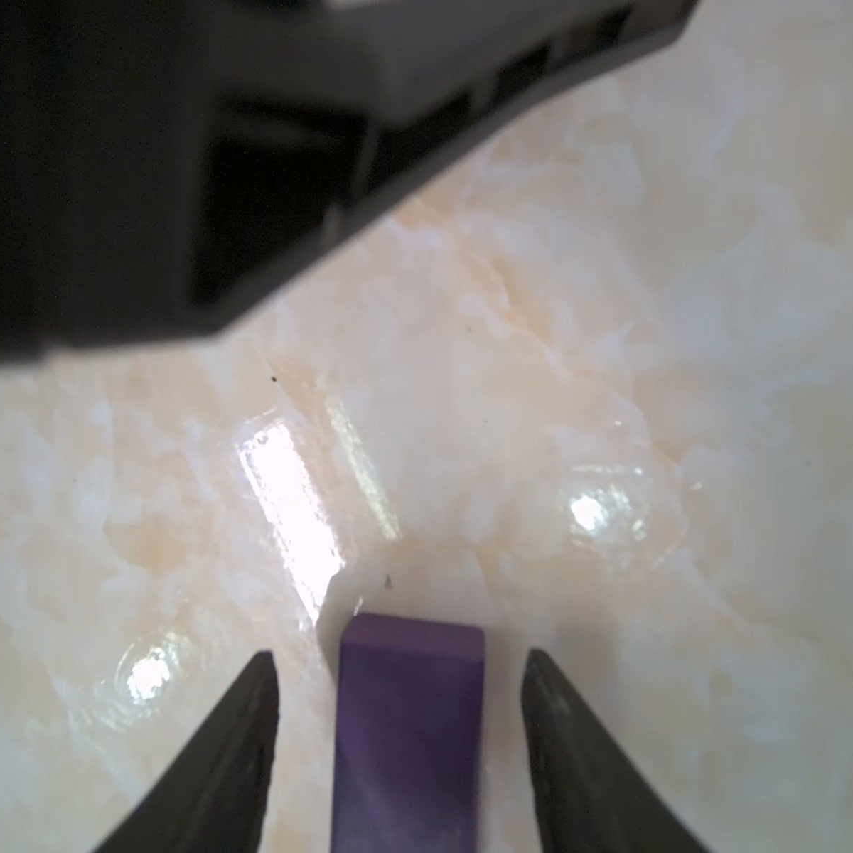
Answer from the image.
what sideways move puts the gripper in line with the purple block at [406, 738]? Right by 1 mm.
